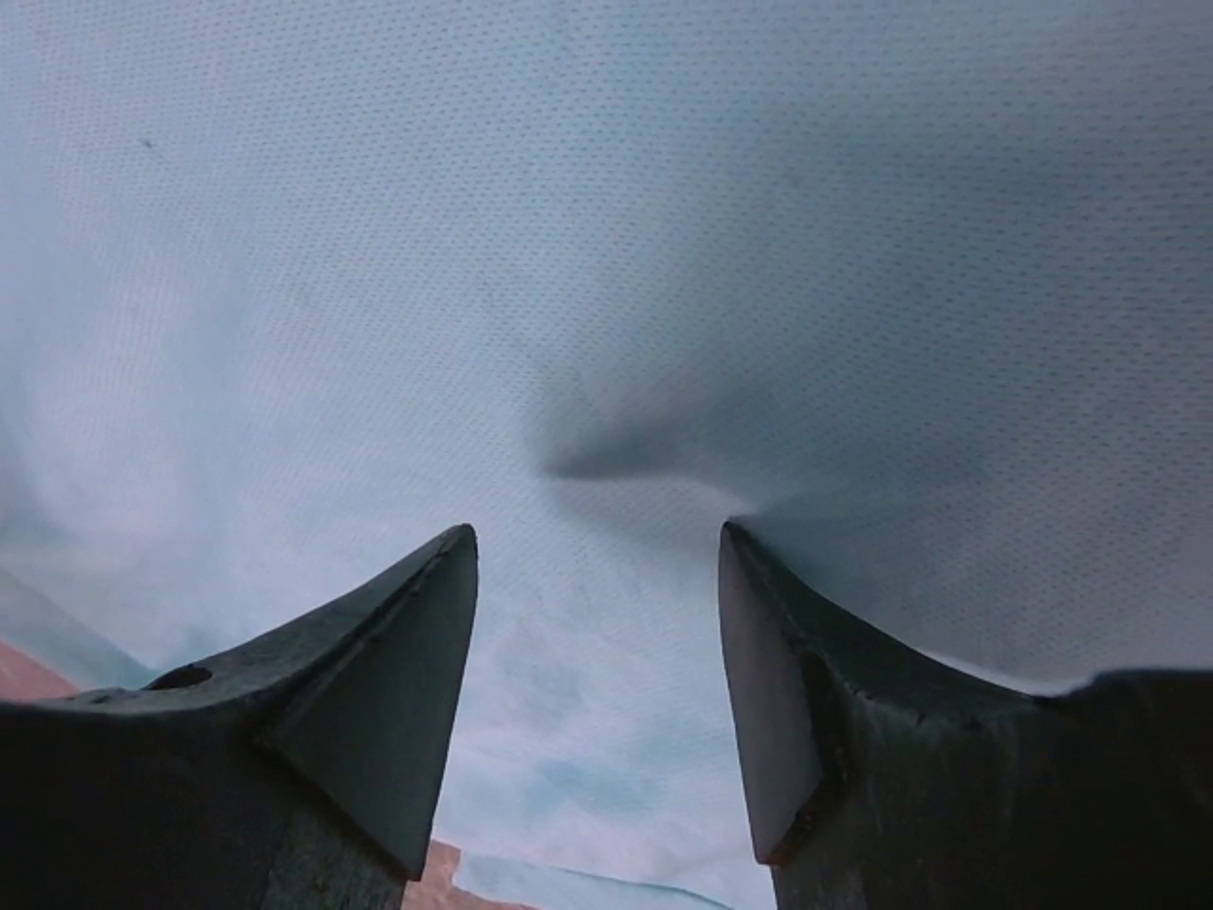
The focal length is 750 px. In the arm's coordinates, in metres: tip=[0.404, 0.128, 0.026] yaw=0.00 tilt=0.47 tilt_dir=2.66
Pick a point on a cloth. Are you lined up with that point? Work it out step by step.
Cloth: pixel (592, 283)
Where the gripper would land: (616, 512)
Error right in the image ≈ -0.003 m
Error up in the image ≈ 0.052 m
Image right, in the arm's axes = (cos(yaw), sin(yaw)) = (cos(0.00), sin(0.00)) = (1.000, 0.000)
Image up, in the arm's axes = (-sin(yaw), cos(yaw)) = (0.000, 1.000)
Move = error right · image right + error up · image up = -0.003 · (1.000, 0.000) + 0.052 · (0.000, 1.000) = (-0.003, 0.052) m
New position = tip + move = (0.404, 0.128) + (-0.003, 0.052) = (0.401, 0.180) m
Distance to move = √((-0.003)² + 0.052²) = 0.052 m
Lined up (within 0.02 m)? 0.052 ≥ 0.02, so no
